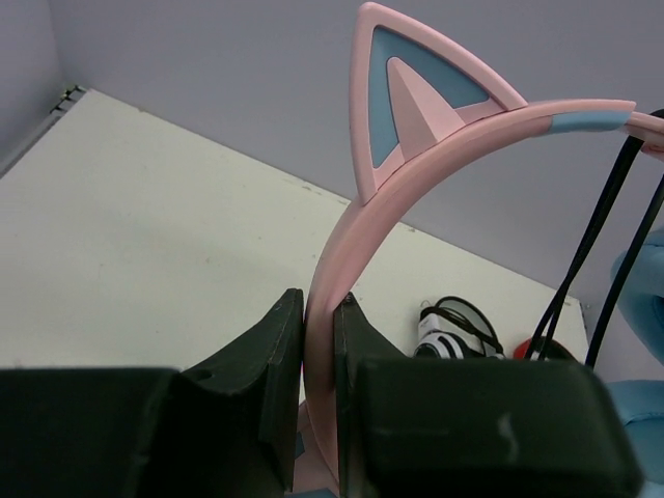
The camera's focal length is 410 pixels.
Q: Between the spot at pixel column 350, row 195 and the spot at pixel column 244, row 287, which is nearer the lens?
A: spot at pixel column 244, row 287
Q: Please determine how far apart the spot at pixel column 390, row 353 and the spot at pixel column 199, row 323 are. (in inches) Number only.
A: 20.7
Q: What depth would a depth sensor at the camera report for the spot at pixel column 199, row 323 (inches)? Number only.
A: 22.3
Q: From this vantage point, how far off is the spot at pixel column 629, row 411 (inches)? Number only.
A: 6.9
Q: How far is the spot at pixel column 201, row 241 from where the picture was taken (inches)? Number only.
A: 24.9
